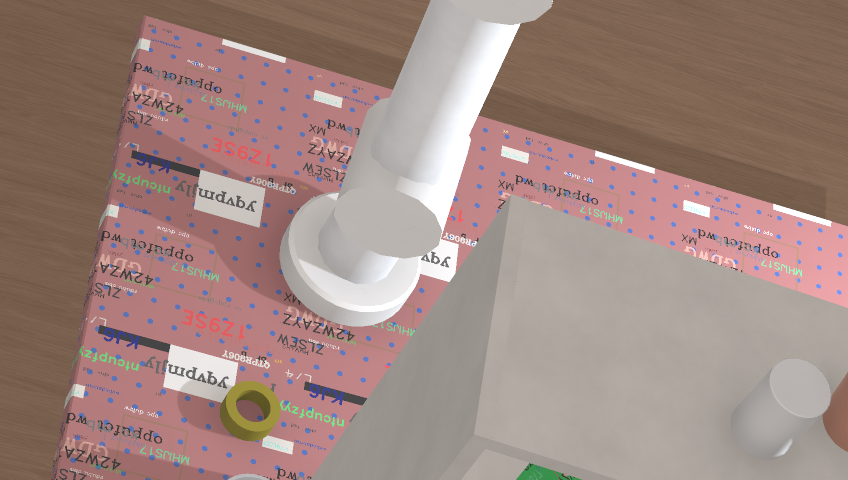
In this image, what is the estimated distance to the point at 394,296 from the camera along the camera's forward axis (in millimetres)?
2804

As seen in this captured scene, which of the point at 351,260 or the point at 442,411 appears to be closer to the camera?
the point at 442,411

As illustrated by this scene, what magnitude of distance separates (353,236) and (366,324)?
128mm

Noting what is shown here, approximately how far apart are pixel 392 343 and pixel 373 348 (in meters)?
0.020

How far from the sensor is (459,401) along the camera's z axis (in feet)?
7.394

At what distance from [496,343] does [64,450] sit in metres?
0.561

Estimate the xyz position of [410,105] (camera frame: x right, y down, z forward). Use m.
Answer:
(-0.011, -0.113, 2.587)

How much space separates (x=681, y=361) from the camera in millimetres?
2279

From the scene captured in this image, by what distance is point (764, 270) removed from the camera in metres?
3.017

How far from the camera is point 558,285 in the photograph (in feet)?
7.467

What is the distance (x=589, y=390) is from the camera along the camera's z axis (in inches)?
88.05

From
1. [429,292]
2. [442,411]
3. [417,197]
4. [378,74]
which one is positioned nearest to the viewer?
[442,411]

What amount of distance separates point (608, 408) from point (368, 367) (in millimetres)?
592

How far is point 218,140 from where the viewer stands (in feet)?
9.413

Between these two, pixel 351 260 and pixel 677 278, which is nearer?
pixel 677 278

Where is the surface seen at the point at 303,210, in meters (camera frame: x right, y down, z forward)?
(-0.111, -0.027, 2.818)

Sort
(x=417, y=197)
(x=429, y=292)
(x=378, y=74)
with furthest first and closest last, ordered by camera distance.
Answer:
(x=378, y=74) > (x=429, y=292) > (x=417, y=197)

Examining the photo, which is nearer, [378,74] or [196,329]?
[196,329]

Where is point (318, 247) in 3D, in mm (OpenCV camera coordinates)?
(-96, 7, 2801)

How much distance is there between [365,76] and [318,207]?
1.294 metres

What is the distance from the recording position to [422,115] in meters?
2.585

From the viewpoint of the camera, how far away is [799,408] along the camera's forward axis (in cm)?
220.7

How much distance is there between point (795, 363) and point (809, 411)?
3.9cm
